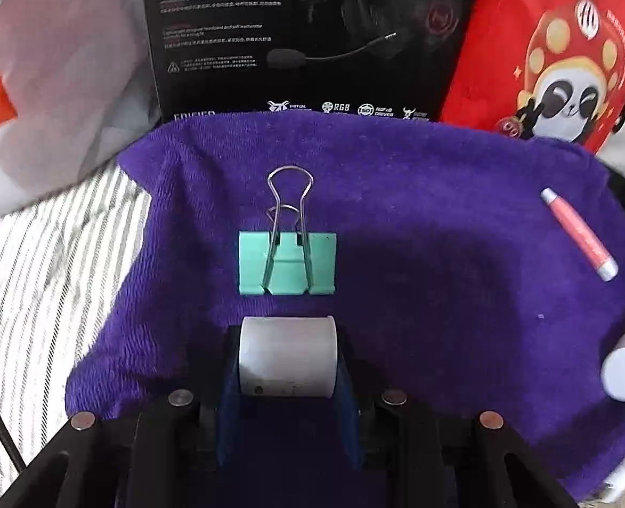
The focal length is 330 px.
(1) Distance of pixel [188, 26] relative to pixel [473, 312] in centimeters? No need to be exact. Answer in a sentence.
Solution: The real-world distance between pixel [473, 312] and pixel [188, 26] is approximately 22 centimetres.
(2) How far away from the viewer does pixel [422, 366] sit in centimeters? No need to be exact. Answer in a sentence.
Solution: Pixel [422, 366] has a depth from the camera of 13 centimetres.
(3) What's the camera depth reading for pixel [121, 333] in centimeters? No need to be exact. Answer in a sentence.
Solution: Pixel [121, 333] appears at a camera distance of 9 centimetres.
(4) Taking depth into account, what's the distance between pixel [422, 366] and pixel [345, 142] in centimeters? No need to be exact. Answer in a sentence.
Solution: Pixel [345, 142] lies at a distance from pixel [422, 366] of about 12 centimetres.
(5) Estimate the camera's range to pixel [47, 66]. (Unit: centimeters) No need to be exact. Answer in a sentence.
Solution: Along the camera's viewing axis, pixel [47, 66] is 10 centimetres out.
